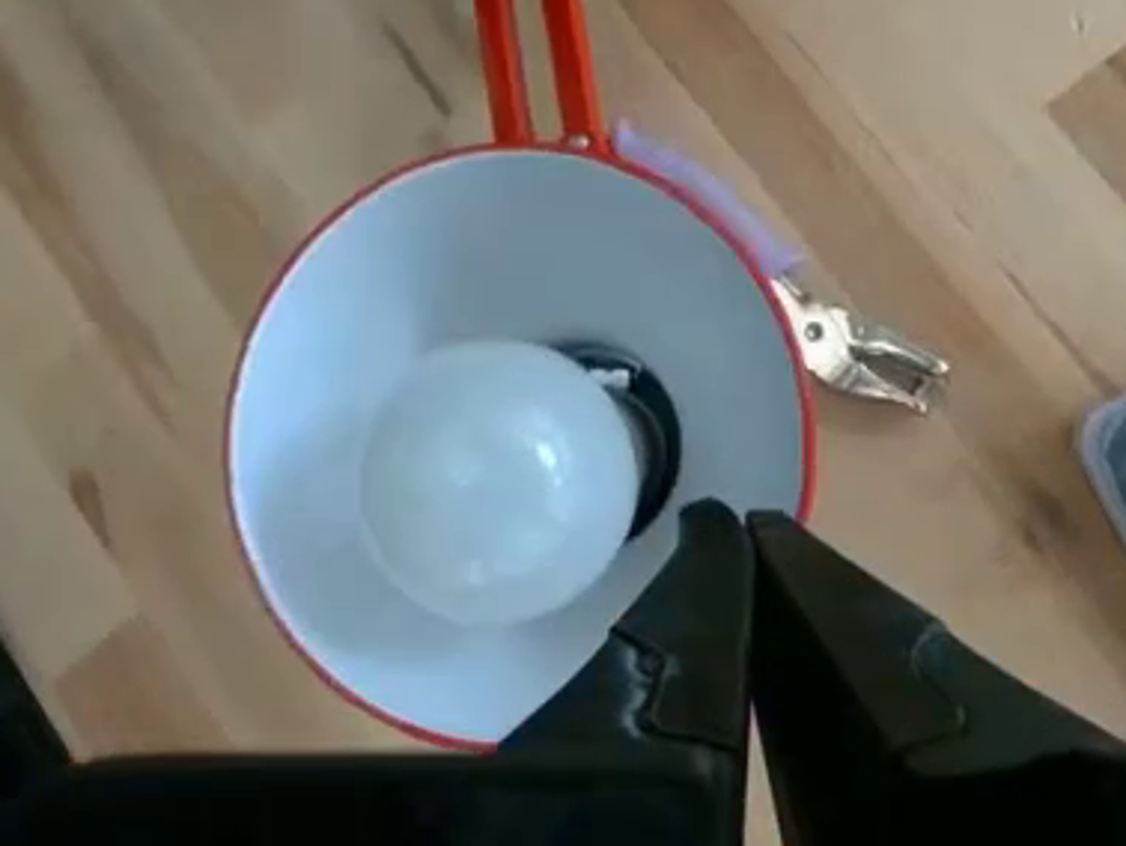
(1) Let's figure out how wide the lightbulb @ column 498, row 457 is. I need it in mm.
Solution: 54
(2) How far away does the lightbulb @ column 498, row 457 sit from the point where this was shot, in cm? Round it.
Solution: 19
